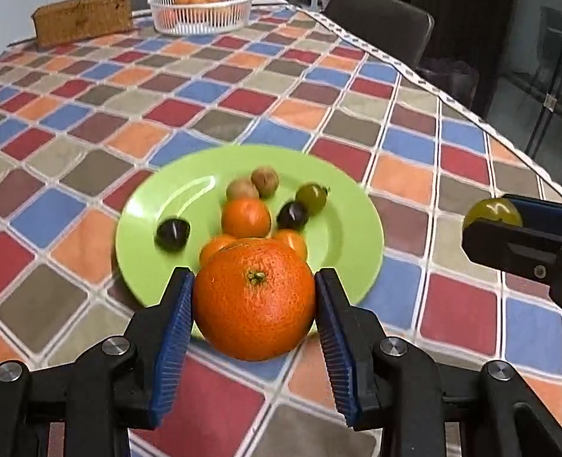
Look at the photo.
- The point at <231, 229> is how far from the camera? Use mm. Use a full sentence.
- From the viewpoint of this photo, the point at <231, 229> is 282 mm away.
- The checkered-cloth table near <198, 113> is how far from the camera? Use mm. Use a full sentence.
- From the viewpoint of this photo, the checkered-cloth table near <198, 113> is 463 mm away.
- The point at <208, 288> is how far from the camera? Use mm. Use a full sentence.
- From the viewpoint of this photo, the point at <208, 288> is 105 mm away.
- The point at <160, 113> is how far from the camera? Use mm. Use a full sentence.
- From the viewpoint of this photo, the point at <160, 113> is 457 mm away.
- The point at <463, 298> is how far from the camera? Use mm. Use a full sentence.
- From the viewpoint of this photo, the point at <463, 298> is 278 mm away.
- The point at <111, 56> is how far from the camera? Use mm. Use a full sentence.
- From the viewpoint of this photo, the point at <111, 56> is 621 mm away.
